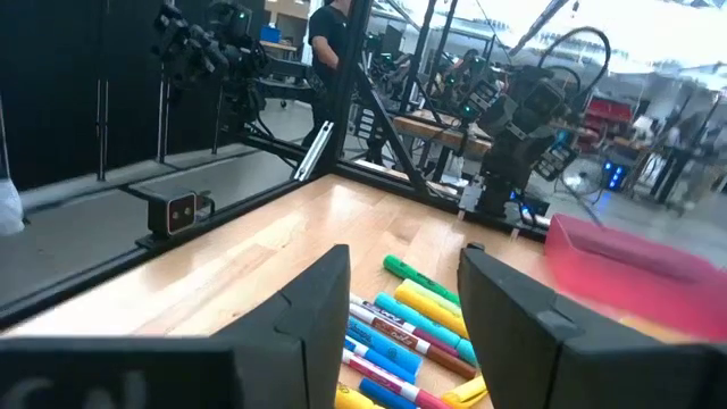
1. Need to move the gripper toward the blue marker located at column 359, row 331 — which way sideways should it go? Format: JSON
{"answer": "left"}
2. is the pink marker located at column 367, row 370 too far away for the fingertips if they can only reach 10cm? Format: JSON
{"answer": true}
